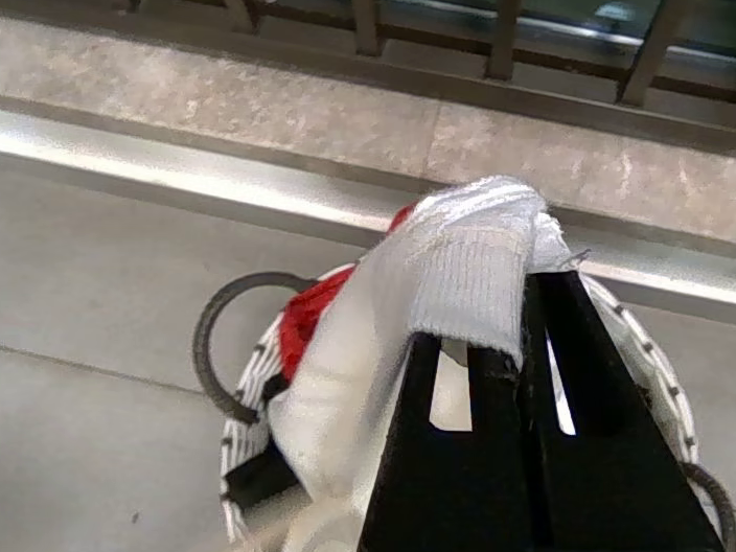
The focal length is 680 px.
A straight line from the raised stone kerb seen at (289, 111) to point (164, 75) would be 5.6 in long.
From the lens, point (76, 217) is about 39.7 in away.
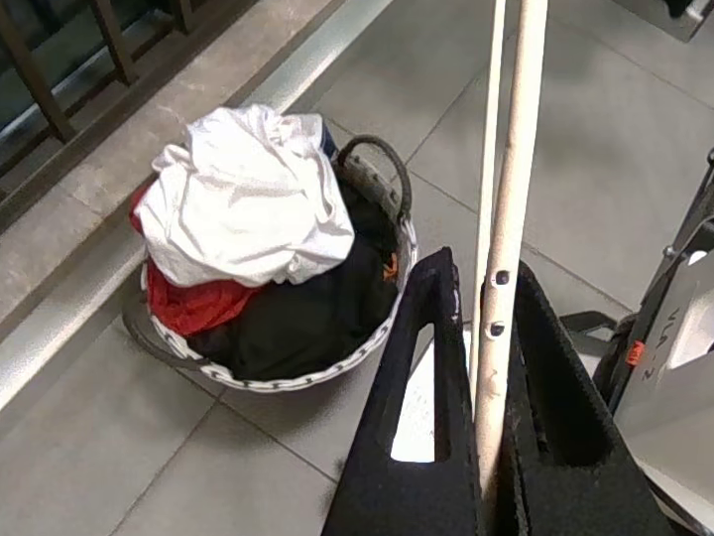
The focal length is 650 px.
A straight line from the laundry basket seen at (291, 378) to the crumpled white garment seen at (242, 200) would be 9.4 in long.
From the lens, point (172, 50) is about 40.2 in away.
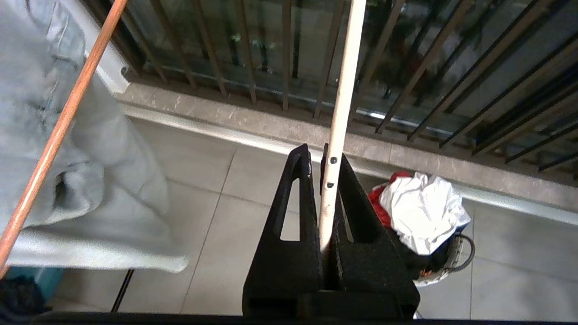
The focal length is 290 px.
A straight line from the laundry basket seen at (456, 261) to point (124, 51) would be 56.4 in long.
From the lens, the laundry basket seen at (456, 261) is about 38.5 in away.
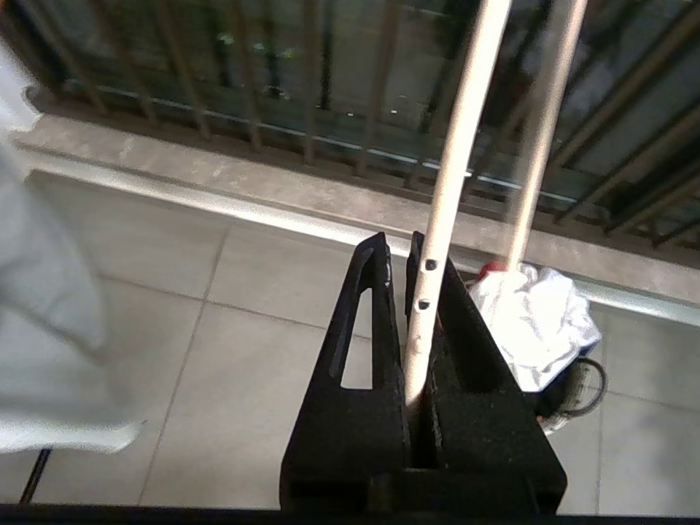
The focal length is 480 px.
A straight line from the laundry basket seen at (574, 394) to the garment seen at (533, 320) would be 8.4 in long.
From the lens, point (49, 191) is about 55.6 in away.
